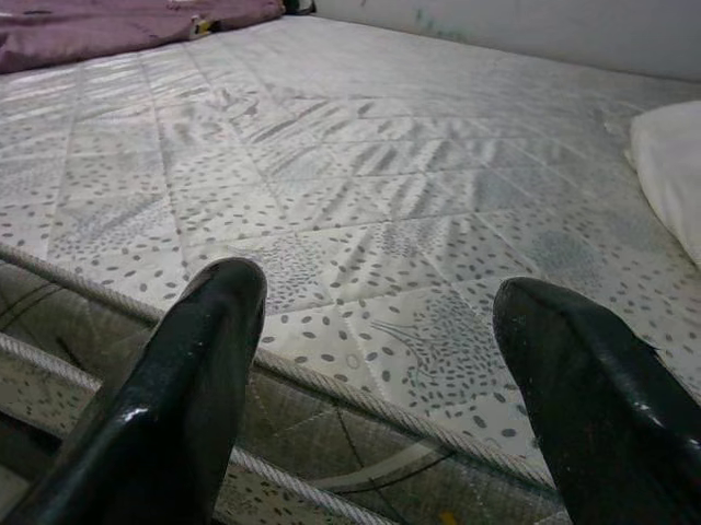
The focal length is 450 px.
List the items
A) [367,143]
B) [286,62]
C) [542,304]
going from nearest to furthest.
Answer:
[542,304] → [367,143] → [286,62]

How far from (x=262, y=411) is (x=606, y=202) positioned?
1.558 ft

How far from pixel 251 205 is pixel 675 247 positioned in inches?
17.36

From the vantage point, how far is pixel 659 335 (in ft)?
1.15

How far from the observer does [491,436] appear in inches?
10.06

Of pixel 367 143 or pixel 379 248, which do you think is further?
pixel 367 143

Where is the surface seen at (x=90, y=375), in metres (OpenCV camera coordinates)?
(-0.192, 0.084, 0.325)

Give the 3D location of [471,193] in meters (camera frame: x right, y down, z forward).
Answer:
(0.135, -0.077, 0.510)

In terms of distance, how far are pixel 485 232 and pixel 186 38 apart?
0.89 metres

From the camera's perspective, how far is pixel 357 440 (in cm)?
26.2

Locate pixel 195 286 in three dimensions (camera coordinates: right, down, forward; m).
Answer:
(-0.031, 0.005, 0.087)

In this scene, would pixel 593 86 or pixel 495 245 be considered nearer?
pixel 495 245

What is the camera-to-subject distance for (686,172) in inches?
19.54

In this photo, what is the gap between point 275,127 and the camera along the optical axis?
2.000ft

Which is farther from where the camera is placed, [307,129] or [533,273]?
[307,129]

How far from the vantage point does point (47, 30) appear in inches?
31.39

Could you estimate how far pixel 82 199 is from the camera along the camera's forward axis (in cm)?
41.5

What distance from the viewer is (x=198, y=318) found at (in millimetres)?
73

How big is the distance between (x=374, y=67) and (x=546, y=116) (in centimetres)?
37.6

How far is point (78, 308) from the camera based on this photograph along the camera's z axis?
0.32 meters

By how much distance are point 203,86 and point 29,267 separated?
0.49 meters

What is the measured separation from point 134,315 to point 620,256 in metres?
0.44

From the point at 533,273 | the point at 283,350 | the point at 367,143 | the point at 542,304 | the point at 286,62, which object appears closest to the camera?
the point at 542,304
